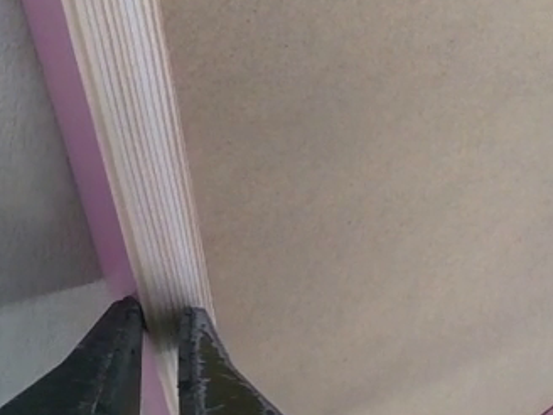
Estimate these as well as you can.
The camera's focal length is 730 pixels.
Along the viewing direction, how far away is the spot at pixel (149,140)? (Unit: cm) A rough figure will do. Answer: 13 cm
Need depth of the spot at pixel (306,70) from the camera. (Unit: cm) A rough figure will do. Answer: 15 cm
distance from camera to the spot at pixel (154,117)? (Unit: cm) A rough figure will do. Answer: 12 cm
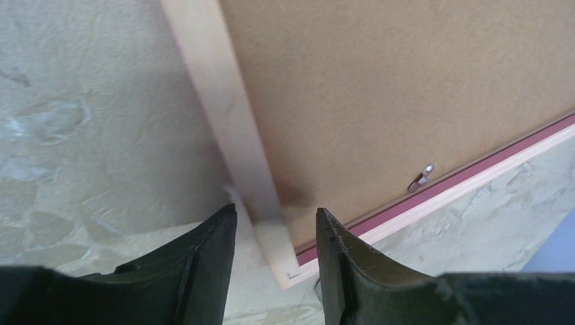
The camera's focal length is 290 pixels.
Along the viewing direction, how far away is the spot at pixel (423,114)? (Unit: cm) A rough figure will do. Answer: 16 cm
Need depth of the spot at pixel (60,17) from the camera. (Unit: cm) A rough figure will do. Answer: 9 cm
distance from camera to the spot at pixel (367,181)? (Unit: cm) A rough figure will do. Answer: 18 cm
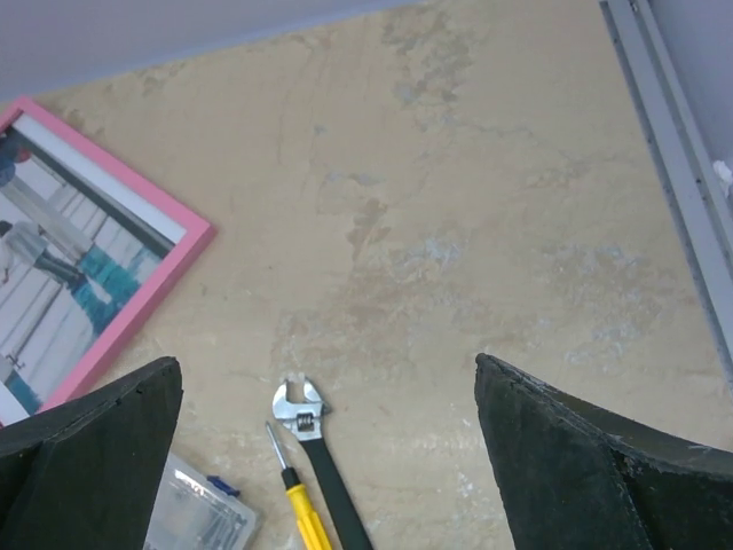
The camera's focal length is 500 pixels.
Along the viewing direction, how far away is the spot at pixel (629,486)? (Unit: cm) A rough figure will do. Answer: 7 cm
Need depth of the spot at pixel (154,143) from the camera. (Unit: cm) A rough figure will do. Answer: 64 cm
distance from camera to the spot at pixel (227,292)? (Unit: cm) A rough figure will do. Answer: 54 cm
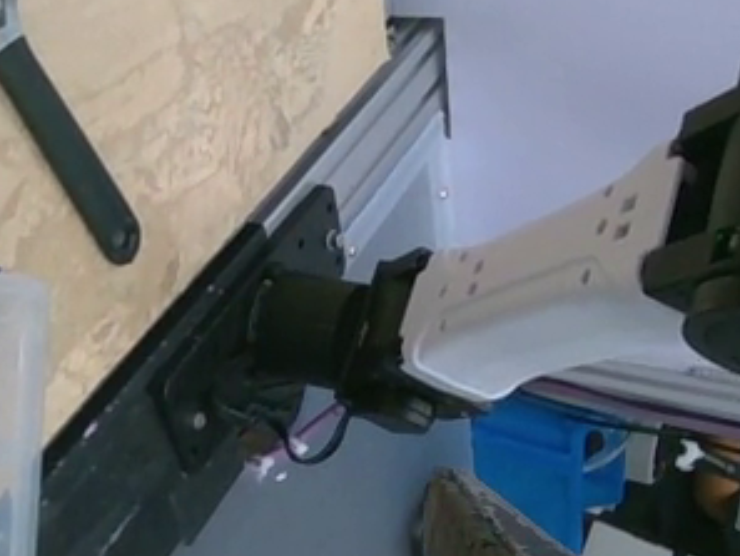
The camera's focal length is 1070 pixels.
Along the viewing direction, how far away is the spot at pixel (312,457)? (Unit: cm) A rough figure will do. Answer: 71 cm
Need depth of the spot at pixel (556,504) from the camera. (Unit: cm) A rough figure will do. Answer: 103 cm
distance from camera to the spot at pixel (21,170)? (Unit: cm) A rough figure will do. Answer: 42 cm
